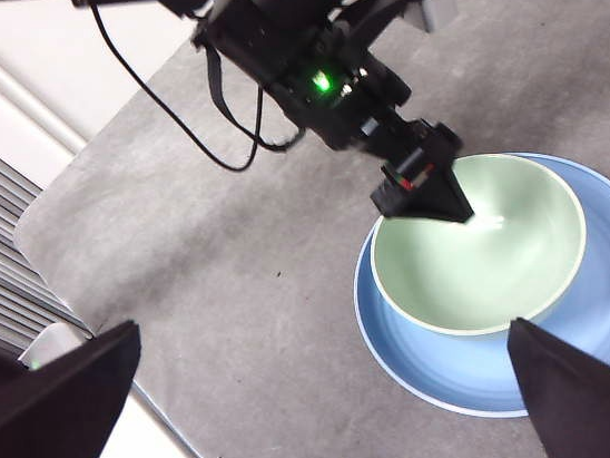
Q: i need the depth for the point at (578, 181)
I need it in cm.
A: 35.1 centimeters
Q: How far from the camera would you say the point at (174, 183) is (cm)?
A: 62.1 centimeters
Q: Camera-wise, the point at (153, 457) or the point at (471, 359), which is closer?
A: the point at (471, 359)
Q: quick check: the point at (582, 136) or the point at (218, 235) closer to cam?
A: the point at (582, 136)
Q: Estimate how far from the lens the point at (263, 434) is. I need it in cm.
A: 38.5 centimeters
